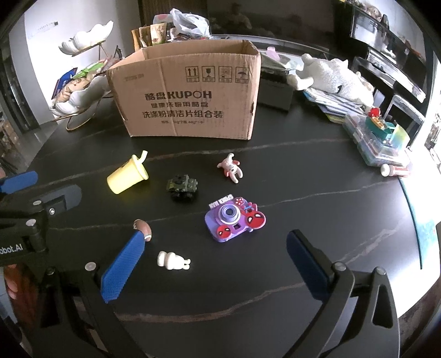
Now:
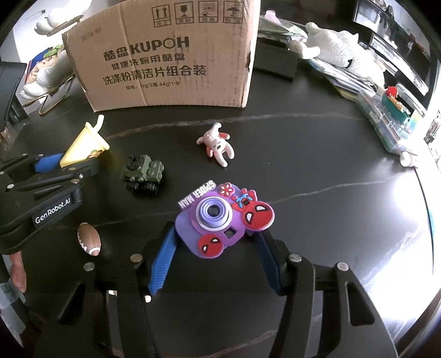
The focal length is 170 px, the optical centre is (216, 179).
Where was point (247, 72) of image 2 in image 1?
[251, 116]
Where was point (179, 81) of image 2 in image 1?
[203, 121]
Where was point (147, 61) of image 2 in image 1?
[180, 105]
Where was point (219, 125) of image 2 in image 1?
[232, 155]
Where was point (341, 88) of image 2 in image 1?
[330, 114]
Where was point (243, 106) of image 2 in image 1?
[248, 138]
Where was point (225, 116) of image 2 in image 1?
[235, 147]
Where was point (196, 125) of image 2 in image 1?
[216, 154]
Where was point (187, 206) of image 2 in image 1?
[214, 208]
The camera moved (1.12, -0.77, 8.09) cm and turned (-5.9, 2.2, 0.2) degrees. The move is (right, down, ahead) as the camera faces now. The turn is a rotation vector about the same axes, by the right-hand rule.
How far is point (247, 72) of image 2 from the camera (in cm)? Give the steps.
In image 1: (251, 116)
Lens distortion: too large to triangulate
Estimated depth ≈ 15.0 cm
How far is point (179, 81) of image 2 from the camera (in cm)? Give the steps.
In image 1: (203, 121)
Lens distortion: too large to triangulate
Estimated depth ≈ 16.6 cm
